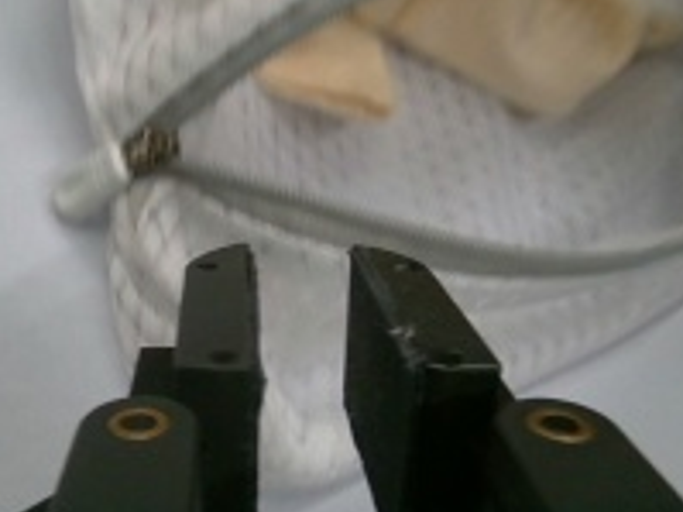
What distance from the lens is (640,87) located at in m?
0.220

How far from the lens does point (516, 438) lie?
72 mm

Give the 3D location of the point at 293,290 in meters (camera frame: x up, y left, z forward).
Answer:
(-0.007, 0.011, 0.156)

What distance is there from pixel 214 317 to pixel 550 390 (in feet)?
0.367

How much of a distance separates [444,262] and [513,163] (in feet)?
0.139

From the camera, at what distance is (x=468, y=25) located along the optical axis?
0.196m

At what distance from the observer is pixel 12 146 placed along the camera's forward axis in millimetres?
149

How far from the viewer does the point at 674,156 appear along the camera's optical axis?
22.1 cm

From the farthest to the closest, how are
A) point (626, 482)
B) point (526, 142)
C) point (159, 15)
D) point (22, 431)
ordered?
point (526, 142), point (159, 15), point (22, 431), point (626, 482)

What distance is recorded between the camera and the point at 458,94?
0.203 metres

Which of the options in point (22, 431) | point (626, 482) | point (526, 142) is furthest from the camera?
point (526, 142)

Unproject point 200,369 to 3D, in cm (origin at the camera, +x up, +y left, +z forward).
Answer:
(-1.2, 1.5, 7.5)

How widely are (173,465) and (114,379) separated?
76mm

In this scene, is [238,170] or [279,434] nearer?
[279,434]

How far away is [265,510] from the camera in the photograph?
0.134m

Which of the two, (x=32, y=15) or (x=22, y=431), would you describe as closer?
(x=22, y=431)

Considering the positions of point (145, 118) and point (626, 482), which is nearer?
point (626, 482)

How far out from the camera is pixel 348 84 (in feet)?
0.567

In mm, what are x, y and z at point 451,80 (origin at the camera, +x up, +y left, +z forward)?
(45, -27, 204)

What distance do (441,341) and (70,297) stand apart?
3.32 inches

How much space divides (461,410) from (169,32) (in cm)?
10.1

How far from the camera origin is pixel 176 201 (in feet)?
0.495

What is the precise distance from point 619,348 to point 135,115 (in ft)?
0.418
